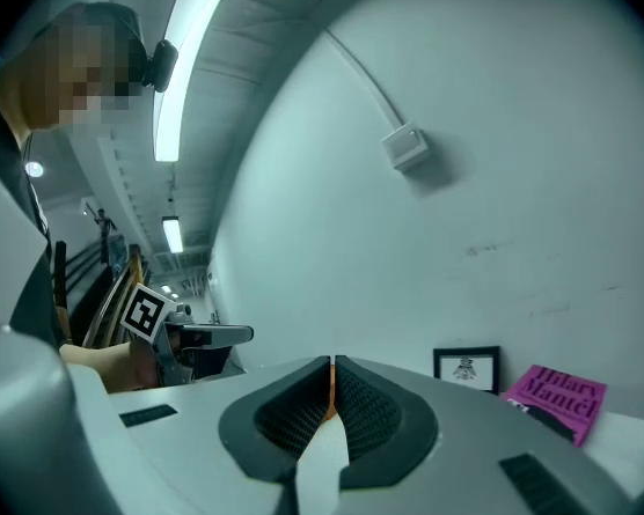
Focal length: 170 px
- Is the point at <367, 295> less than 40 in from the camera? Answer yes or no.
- yes
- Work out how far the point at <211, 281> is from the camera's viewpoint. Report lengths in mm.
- About 3219 mm.
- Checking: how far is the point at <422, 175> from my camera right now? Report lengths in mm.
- 350 mm from the camera.
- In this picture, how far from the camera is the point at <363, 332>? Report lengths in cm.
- I'd estimate 52.8 cm.
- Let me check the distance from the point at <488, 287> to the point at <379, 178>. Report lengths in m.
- Looks like 0.366 m.
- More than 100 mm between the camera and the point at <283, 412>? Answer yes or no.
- no
